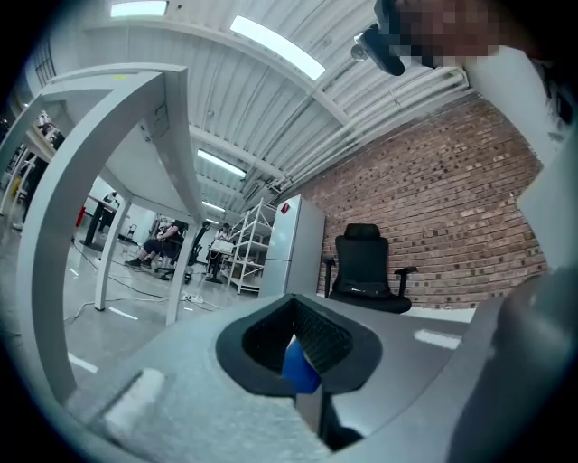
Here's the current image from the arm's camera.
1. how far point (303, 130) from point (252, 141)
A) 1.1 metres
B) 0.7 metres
A
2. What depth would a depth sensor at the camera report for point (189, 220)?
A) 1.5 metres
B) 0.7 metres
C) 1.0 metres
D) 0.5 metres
B
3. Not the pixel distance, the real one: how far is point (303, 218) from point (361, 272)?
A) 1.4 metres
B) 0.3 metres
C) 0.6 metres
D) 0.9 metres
D
